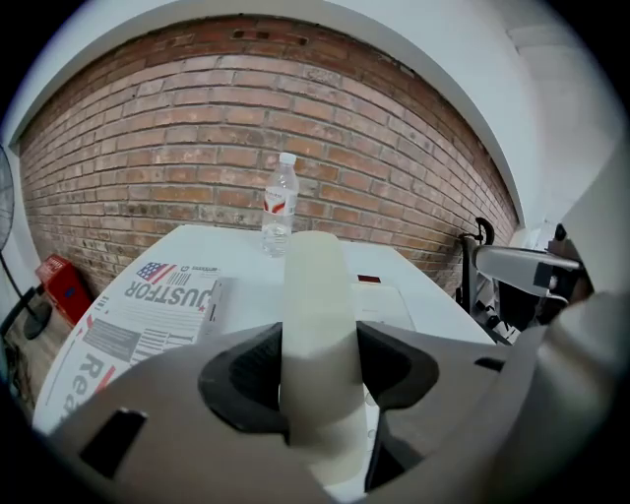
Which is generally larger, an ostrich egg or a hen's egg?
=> An ostrich egg is generally much larger than a hen's egg.
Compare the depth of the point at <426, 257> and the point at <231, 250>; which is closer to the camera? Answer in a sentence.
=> Of the point at <426, 257> and the point at <231, 250>, the lower depth value goes to the point at <231, 250>.
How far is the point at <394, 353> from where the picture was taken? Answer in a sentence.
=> The point at <394, 353> sits 6.3 cm from the camera.
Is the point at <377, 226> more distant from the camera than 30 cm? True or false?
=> True
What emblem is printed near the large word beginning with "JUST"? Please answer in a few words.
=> An American flag design
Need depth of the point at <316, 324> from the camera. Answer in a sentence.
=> The estimated depth of the point at <316, 324> from the camera is 9.3 cm.
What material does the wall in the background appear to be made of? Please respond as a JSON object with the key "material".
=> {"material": "brick"}
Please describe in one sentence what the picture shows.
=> A gripper holds an elongated cream object above a white table bearing a clear bottle and a newspaper-style printed item, with a brick wall in the background.
